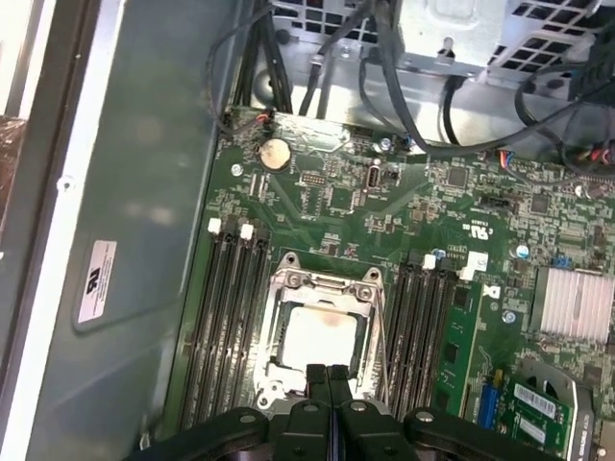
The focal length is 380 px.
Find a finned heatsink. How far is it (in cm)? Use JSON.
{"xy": [573, 302], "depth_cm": 23.9}
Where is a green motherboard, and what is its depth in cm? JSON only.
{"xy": [357, 202], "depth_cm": 25.4}
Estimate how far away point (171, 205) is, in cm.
20.3
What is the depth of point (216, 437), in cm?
9.7
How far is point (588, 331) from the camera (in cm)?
24.1
